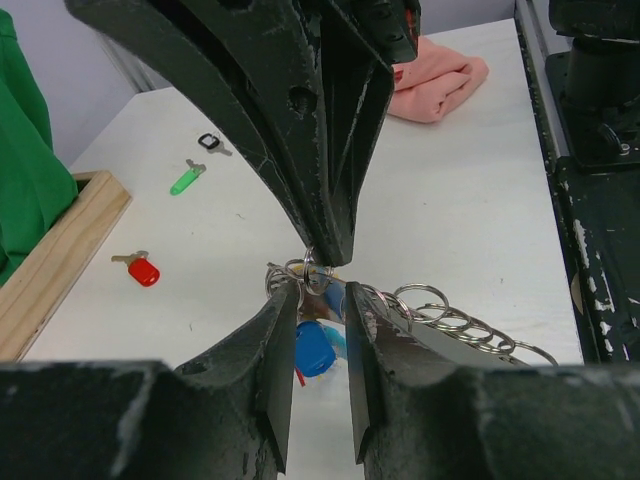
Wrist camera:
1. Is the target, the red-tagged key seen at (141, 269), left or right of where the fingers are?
left
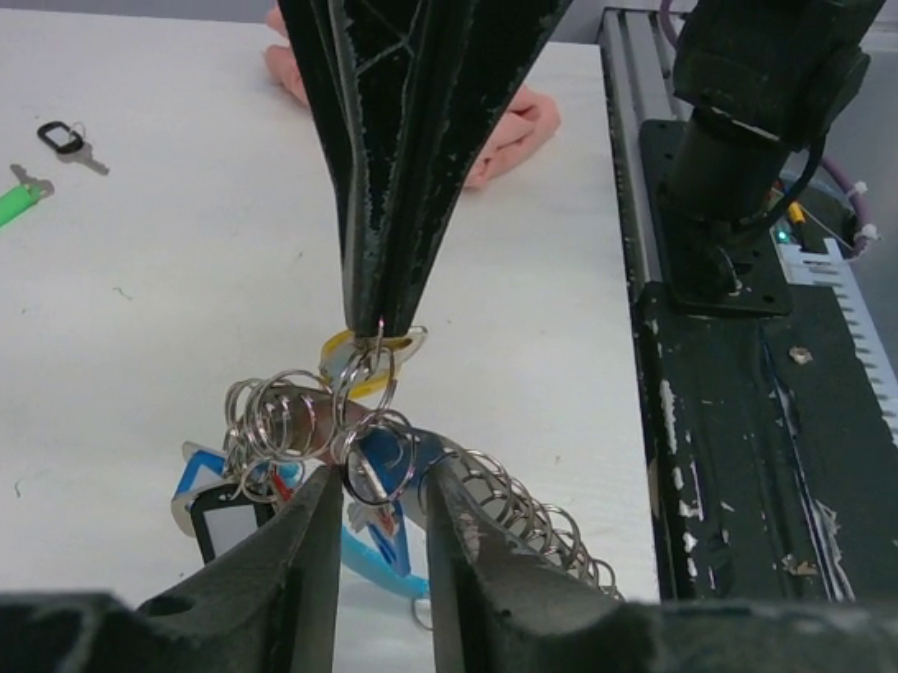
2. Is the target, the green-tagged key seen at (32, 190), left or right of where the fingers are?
left
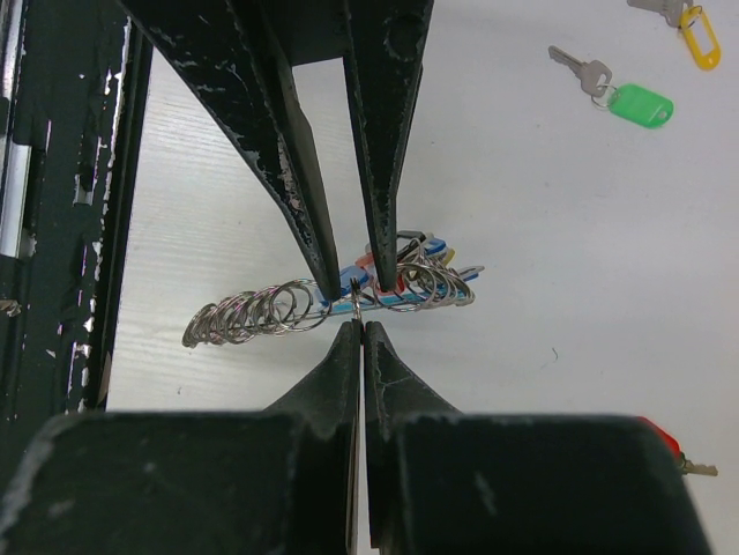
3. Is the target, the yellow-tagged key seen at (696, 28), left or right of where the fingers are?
right
